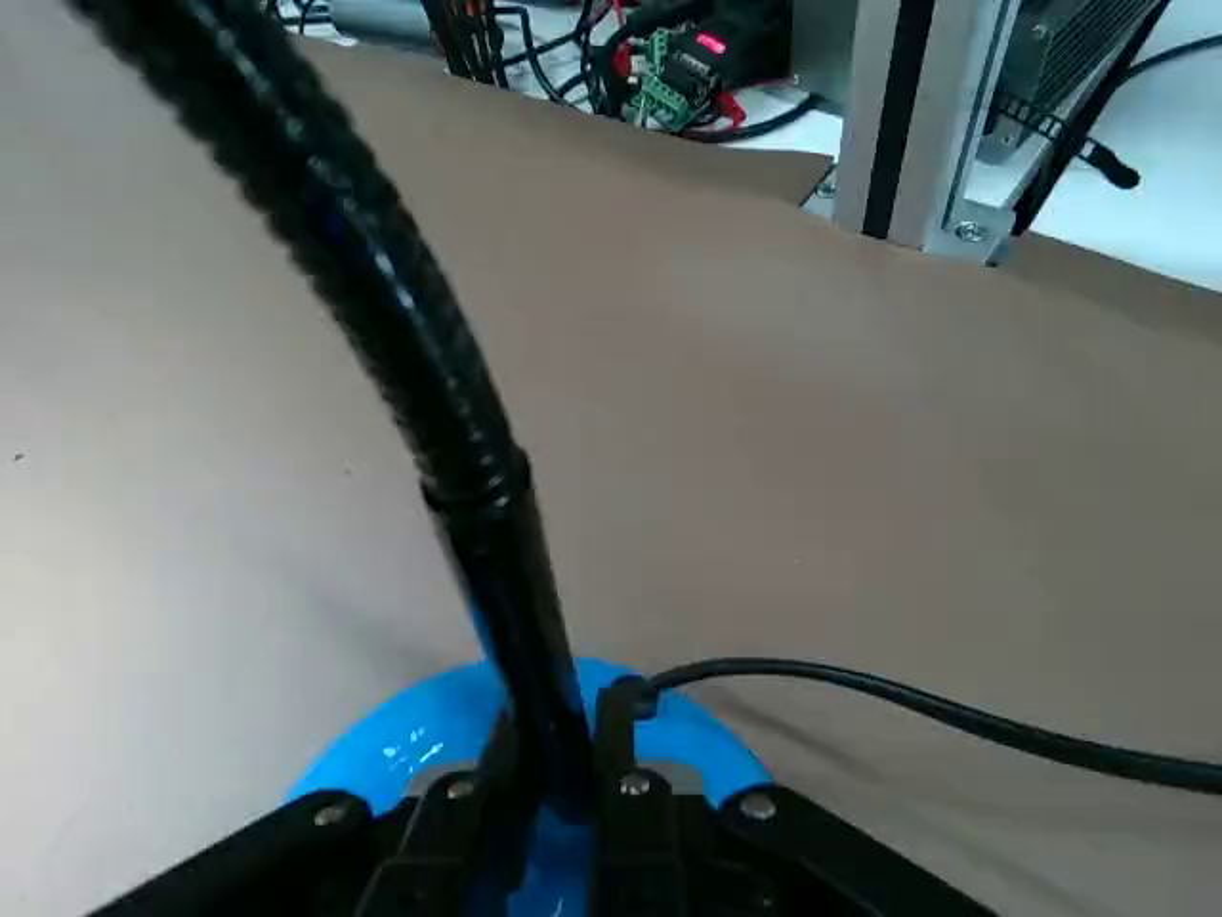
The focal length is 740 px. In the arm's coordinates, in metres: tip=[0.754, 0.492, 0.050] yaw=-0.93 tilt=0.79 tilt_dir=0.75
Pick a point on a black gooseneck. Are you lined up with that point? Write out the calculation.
Black gooseneck: at (392, 342)
Spot straight below the gripper: (573, 720)
Gap right in the picture ≈ 0.004 m
Gap up in the picture ≈ -0.008 m (measured in the arm's xy plane; from this camera angle, the point appears above the landing spot)
Picture right, in the arm's axes = (cos(yaw), sin(yaw)) = (cos(-0.93), sin(-0.93)) = (0.598, -0.802)
Picture up, in the arm's axes = (-sin(yaw), cos(yaw)) = (0.802, 0.598)
Move = gap right × picture right + gap up × picture up = 0.004 × (0.598, -0.802) + (-0.008) × (0.802, 0.598) = (-0.004, -0.008) m
New position = tip + move = (0.754, 0.492) + (-0.004, -0.008) = (0.750, 0.484) m
Length of the move = √((-0.004)² + (-0.008)²) = 0.009 m
Lined up (within 0.02 m)? 0.009 < 0.02, so yes
